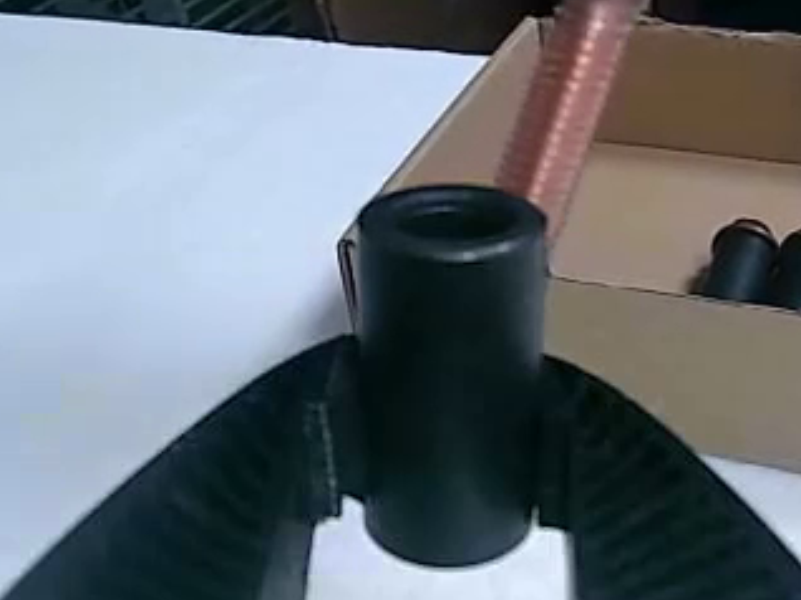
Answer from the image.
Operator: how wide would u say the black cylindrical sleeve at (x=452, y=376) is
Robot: about 0.020 meters
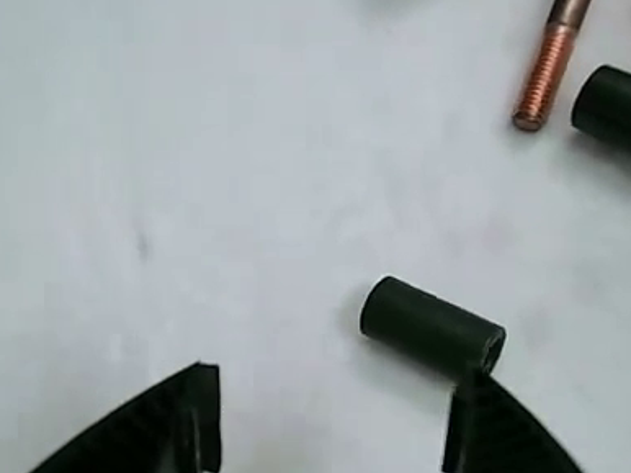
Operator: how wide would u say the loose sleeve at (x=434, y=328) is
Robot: about 0.017 meters
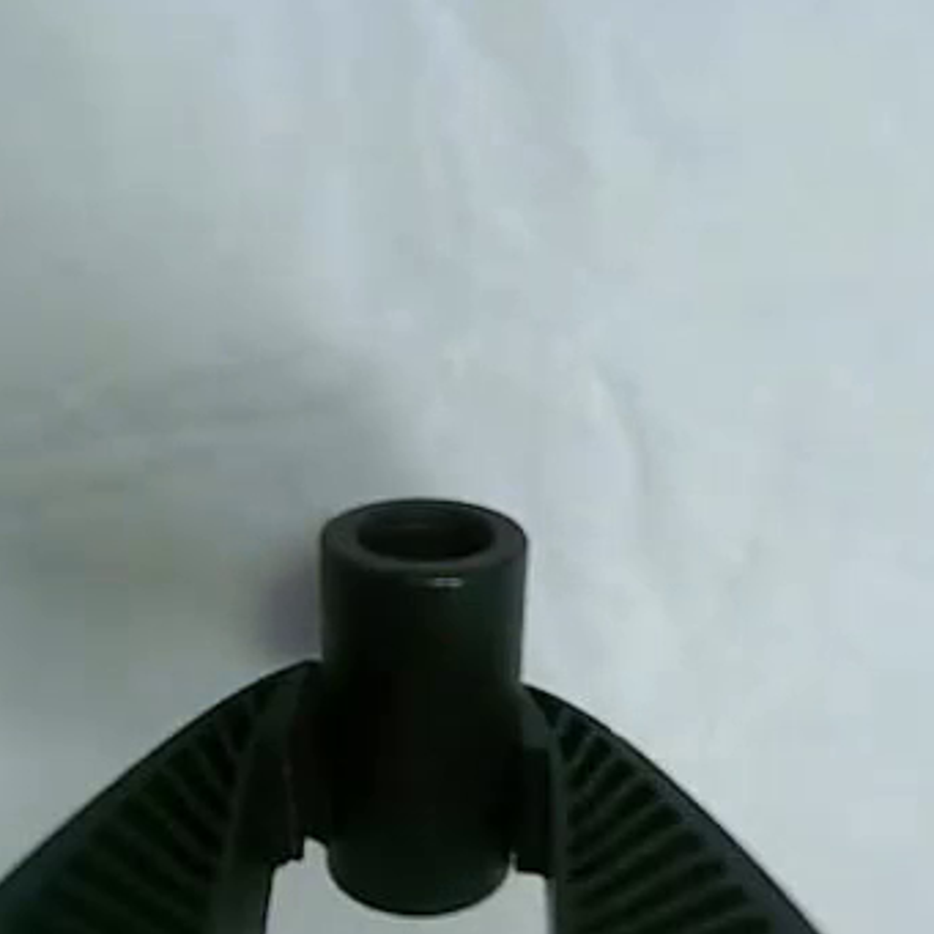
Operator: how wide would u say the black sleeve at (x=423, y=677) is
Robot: about 0.021 meters
